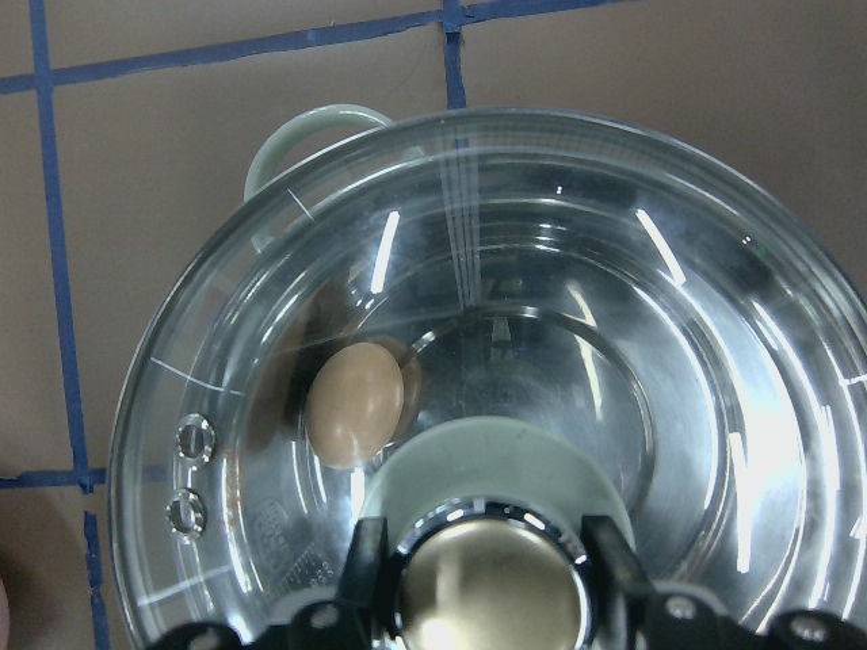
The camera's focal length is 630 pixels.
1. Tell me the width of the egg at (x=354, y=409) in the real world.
43 mm
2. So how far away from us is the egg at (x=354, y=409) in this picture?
274 mm
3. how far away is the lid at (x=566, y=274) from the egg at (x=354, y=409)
107 mm
